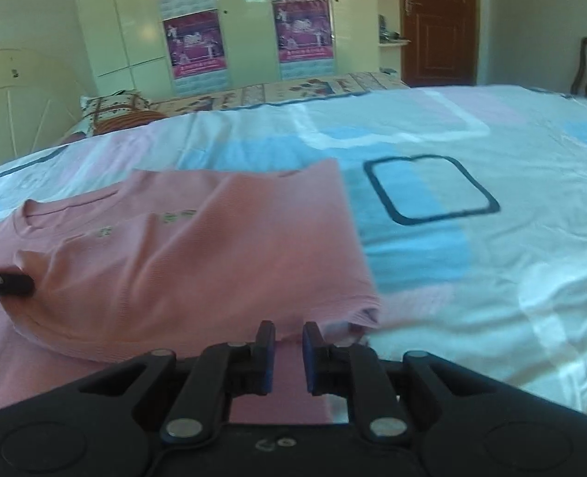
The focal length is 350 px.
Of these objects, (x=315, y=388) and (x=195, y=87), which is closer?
(x=315, y=388)

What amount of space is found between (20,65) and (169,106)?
0.899 metres

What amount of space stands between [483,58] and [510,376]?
3.534 meters

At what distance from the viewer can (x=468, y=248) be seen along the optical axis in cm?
23.4

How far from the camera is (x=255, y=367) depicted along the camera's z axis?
0.092 metres

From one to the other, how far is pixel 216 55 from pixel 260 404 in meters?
2.427

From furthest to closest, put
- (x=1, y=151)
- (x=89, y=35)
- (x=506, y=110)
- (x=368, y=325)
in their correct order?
1. (x=89, y=35)
2. (x=1, y=151)
3. (x=506, y=110)
4. (x=368, y=325)

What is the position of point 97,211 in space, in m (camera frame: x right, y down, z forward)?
(-0.209, -0.030, 0.327)

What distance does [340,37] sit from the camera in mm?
2136

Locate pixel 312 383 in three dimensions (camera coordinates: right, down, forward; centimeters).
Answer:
(0.6, 4.2, 9.4)

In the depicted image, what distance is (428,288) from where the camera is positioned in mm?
211

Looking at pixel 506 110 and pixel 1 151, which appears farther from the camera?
pixel 1 151

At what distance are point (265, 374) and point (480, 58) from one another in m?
3.620

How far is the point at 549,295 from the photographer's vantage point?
188mm

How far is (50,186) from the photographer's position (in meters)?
0.410

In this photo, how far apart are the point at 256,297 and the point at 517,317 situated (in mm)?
162

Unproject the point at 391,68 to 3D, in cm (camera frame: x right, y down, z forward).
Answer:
(83.4, -144.6, 260.5)

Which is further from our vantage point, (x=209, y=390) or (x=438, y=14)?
(x=438, y=14)

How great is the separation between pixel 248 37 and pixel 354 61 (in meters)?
0.775

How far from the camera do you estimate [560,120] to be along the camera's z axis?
40.6 cm

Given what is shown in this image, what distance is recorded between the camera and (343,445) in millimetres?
52

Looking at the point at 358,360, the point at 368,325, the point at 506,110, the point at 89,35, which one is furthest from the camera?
the point at 89,35

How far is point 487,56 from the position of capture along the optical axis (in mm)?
2619
